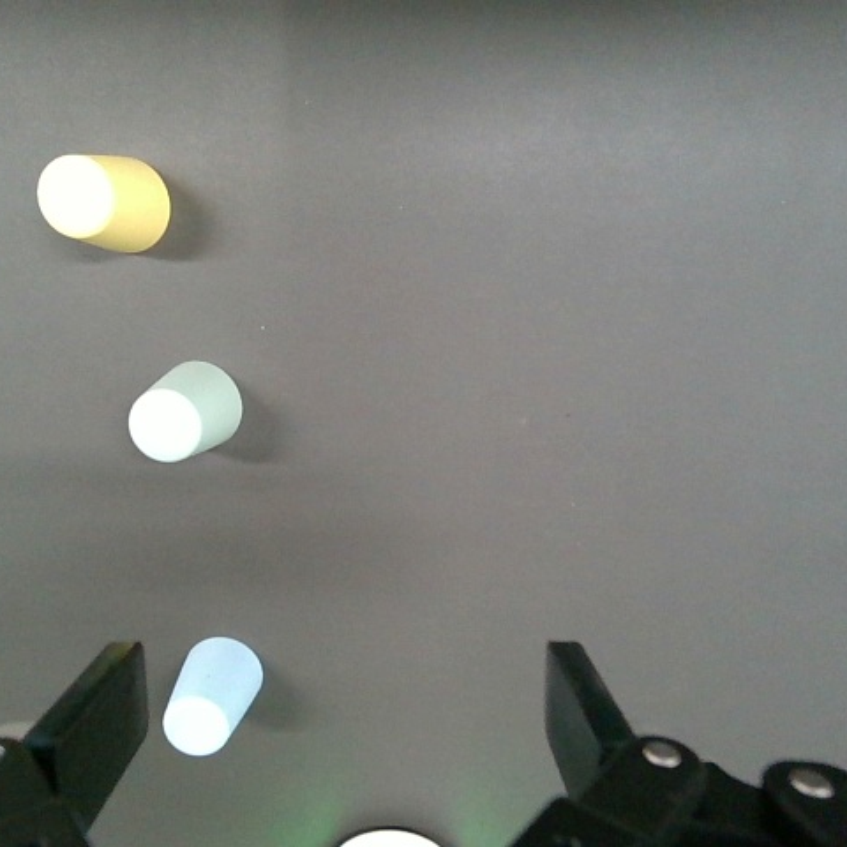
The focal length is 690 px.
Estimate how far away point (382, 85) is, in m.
0.526
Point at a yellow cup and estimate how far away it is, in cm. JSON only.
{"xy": [108, 202], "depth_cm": 48.0}
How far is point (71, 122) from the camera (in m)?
0.548
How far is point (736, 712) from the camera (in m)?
0.632
